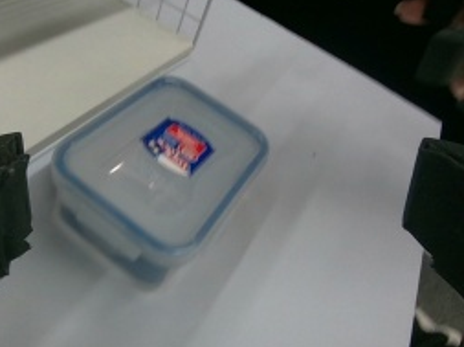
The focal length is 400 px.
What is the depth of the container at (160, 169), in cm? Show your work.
True span ~ 9.0 cm
Opposite edges: (90, 123), (217, 219)
Span in pixels = sqrt((217 - 90)**2 + (219 - 123)**2) = 159 px
Distance from the camera = focal length * true span / span in pixels = 400 * 9.0 / 159 = 22.6 cm
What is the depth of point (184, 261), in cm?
19.3
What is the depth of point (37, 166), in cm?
25.8
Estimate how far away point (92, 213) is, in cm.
19.6
